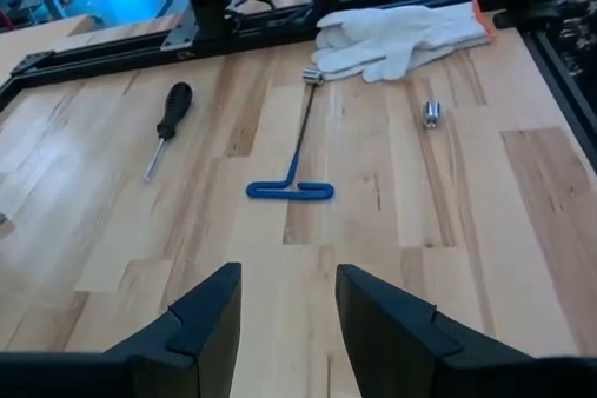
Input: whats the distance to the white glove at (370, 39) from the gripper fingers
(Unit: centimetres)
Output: 41.9
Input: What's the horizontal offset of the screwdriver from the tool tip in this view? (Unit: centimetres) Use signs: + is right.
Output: -9.9
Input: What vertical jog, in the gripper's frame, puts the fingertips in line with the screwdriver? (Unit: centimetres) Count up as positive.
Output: 3.7
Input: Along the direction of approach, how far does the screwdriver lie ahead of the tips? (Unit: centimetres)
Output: 38.6
